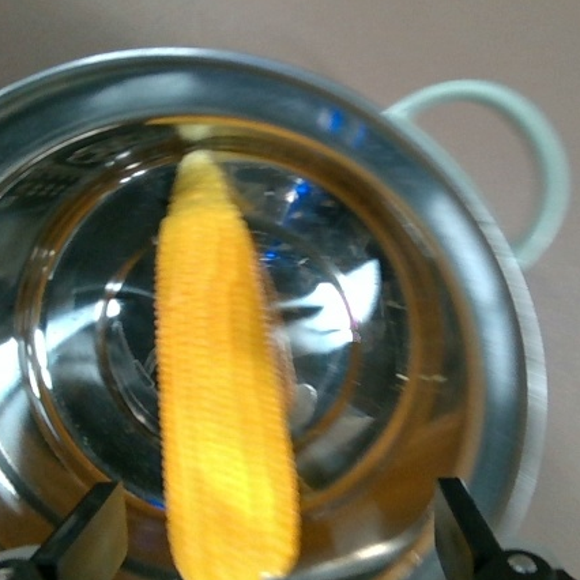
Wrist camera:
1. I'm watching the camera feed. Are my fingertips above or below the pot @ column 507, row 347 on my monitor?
In the photo, the fingertips are below the pot @ column 507, row 347.
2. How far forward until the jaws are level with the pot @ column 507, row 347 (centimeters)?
2.3 cm more.
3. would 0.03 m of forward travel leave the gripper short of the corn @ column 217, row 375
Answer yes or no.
Yes.
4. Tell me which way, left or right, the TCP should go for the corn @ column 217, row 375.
Left!
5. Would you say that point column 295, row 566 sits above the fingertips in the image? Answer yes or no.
No.
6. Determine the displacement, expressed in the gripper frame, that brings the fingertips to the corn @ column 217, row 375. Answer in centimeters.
It's 2.9 cm left, 2.1 cm up and 5.5 cm forward.
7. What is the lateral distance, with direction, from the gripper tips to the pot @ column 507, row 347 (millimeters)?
Roughly 77 mm right.
